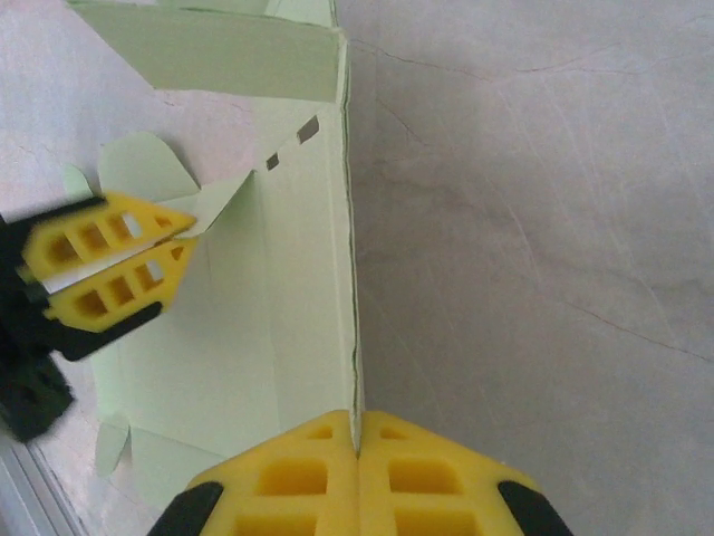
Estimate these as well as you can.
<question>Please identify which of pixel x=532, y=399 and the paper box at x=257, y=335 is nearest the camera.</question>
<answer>It looks like pixel x=532, y=399 is nearer.</answer>
